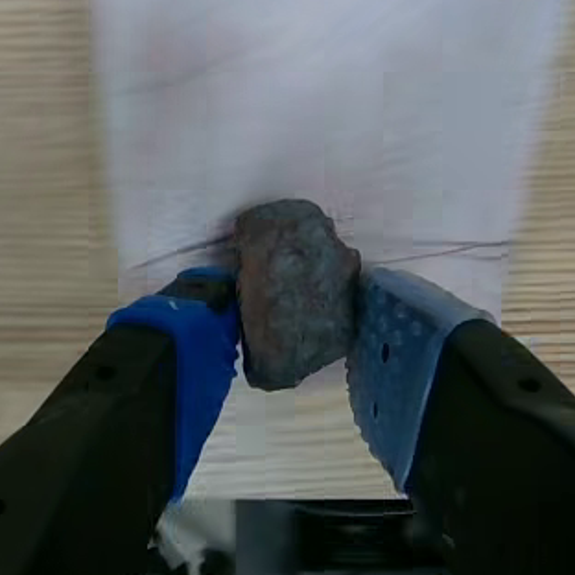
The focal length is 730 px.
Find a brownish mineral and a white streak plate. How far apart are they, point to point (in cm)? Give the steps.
Brownish mineral: pixel (295, 288), depth ≈ 12.9 cm
White streak plate: pixel (336, 76), depth ≈ 10.1 cm
Offset across the image ≈ 3.0 cm
Depth offset = 12.9 − 10.1 = 2.8 cm
Distance = √(offset across the image² + depth offset²) = √(3.0² + 2.8²) = 4.1 cm
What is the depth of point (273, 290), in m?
0.129
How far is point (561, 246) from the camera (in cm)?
12.8
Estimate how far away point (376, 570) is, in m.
0.402
